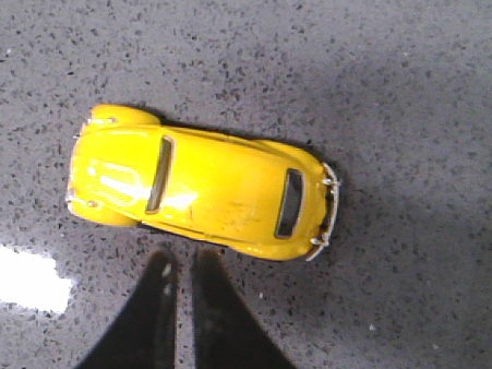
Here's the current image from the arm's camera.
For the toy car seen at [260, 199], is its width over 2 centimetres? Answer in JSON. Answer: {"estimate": true}
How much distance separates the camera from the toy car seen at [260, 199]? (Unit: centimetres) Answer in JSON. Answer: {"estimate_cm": 20}
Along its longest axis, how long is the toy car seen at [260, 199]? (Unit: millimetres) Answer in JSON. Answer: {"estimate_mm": 112}
